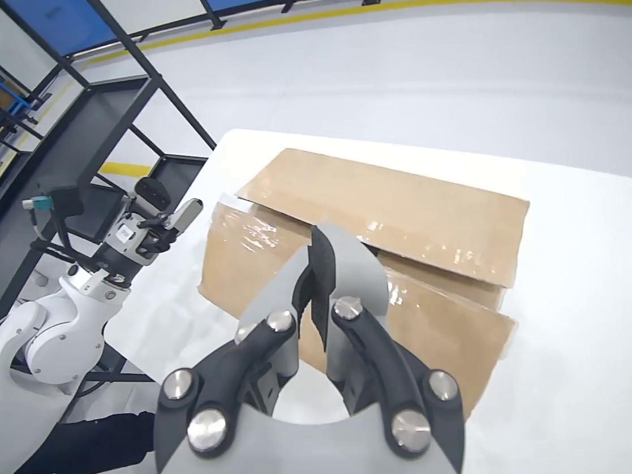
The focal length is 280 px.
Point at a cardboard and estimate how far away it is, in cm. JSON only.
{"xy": [464, 231], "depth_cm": 26.6}
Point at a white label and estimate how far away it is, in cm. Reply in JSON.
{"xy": [125, 235], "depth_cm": 36.1}
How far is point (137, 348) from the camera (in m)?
0.53
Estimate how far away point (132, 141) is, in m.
1.97
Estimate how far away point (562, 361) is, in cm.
33.2
